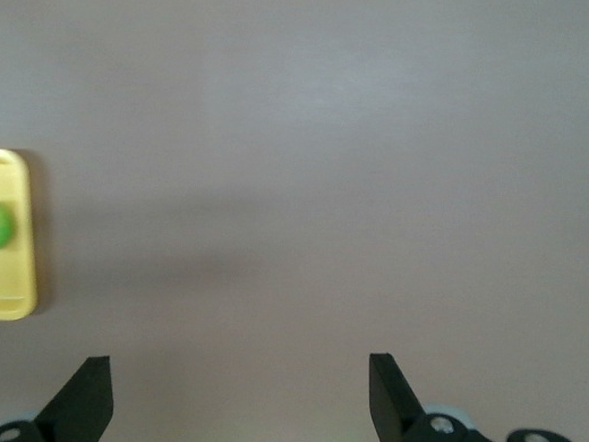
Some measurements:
Guess how far the spot at (288, 221) is from the lens. Round it. Tell me briefly. It's about 0.68 metres away.
Guess how far the spot at (276, 249) is from the lens. Round it. Tell me briefly. It's about 0.69 metres away.
Guess how far the spot at (26, 14) is from the lens. Round it. Tell me briefly. It's about 0.60 metres away.
Guess how far the spot at (78, 163) is from the lens. Round it. Tell me briefly. It's about 0.65 metres away.
Guess how far the spot at (74, 316) is from the lens. Round it. Tell me briefly. It's about 0.70 metres away.
